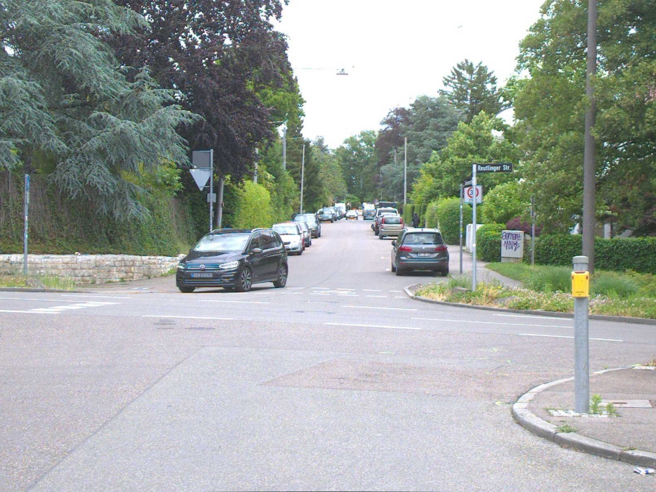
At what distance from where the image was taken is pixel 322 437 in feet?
32.4

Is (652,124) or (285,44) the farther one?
(285,44)

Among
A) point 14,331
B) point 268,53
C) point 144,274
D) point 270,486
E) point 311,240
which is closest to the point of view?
point 270,486

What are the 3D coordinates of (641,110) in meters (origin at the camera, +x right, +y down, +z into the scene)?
(8.71, -3.74, 39.04)

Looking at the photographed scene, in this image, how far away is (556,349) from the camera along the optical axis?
18.2 metres

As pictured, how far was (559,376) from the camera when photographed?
14723mm

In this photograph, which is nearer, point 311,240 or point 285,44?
point 285,44

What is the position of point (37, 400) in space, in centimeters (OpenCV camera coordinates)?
(-245, 130, 1184)

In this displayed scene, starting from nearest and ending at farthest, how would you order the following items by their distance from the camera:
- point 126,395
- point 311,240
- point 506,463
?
point 506,463
point 126,395
point 311,240

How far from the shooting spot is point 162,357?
15.3 meters

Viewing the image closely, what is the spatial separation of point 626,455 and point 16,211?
32597 mm

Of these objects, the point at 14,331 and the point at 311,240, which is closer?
the point at 14,331

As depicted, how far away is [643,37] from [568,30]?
2.29m

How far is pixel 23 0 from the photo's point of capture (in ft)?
123

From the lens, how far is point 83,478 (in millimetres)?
8273

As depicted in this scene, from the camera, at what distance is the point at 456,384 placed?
13.5 m

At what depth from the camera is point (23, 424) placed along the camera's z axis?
1051cm

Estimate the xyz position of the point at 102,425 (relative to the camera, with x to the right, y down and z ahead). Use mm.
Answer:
(-1650, 1308, 10278)

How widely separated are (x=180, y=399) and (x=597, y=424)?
11.5 ft

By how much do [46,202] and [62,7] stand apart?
5709 millimetres

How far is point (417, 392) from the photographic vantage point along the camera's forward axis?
12.6 m

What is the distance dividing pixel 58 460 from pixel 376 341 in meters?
9.84

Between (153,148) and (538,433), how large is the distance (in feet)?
106
